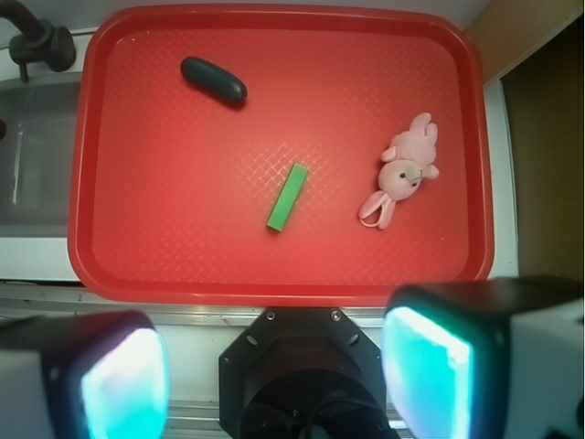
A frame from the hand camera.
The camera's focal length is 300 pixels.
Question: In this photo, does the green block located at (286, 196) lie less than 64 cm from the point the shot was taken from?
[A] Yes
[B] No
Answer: A

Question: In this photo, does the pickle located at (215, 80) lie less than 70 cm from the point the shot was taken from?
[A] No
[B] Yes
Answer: B

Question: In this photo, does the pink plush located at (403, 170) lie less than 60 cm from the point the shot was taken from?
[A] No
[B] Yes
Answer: B

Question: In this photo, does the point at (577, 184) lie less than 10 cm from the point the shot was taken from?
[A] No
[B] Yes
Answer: A

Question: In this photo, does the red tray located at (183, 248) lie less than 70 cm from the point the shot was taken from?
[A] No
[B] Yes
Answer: B

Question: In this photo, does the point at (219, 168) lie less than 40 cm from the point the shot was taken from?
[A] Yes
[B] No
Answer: A

